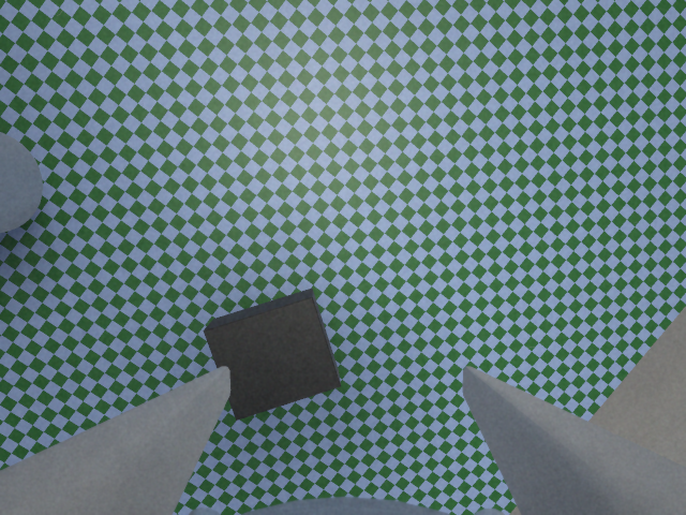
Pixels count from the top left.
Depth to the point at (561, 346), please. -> 0.285 m
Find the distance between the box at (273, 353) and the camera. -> 0.240 m
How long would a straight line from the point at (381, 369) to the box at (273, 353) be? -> 0.081 m
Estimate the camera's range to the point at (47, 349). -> 0.255 m
